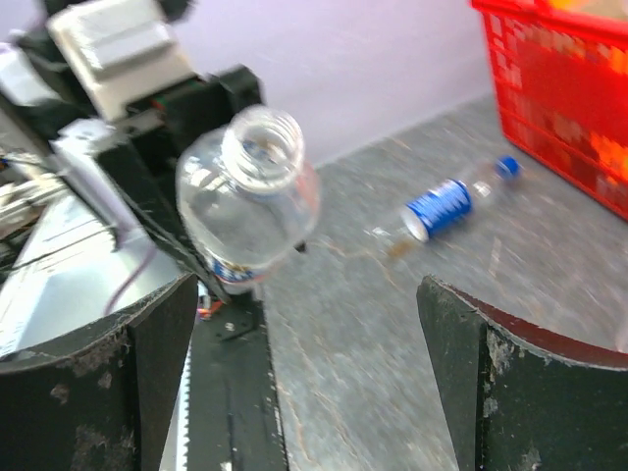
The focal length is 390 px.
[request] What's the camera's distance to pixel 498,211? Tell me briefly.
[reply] The estimated depth of pixel 498,211 from the camera is 53.6 centimeters.
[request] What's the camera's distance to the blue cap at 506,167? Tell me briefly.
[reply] The estimated depth of the blue cap at 506,167 from the camera is 53.6 centimeters.
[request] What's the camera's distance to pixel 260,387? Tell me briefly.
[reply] The estimated depth of pixel 260,387 from the camera is 46.5 centimeters.
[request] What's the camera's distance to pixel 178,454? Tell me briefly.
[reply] The estimated depth of pixel 178,454 from the camera is 43.7 centimeters.
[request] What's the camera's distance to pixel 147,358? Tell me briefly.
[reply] The estimated depth of pixel 147,358 from the camera is 10.4 centimeters.
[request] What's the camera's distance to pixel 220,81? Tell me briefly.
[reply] The estimated depth of pixel 220,81 from the camera is 23.0 centimeters.
